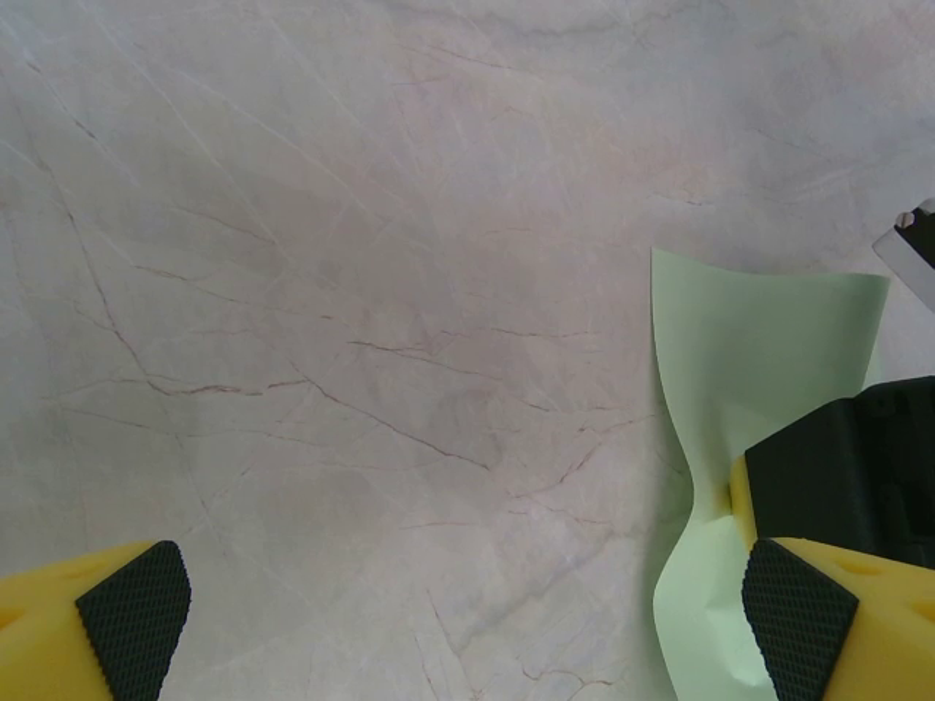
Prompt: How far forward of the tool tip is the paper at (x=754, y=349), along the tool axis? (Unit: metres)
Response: Close to 0.149 m.

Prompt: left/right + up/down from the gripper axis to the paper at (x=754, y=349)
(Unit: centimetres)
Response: It's 12.4 cm right and 3.2 cm down in the gripper's frame.

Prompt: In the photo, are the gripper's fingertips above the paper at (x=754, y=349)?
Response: No.

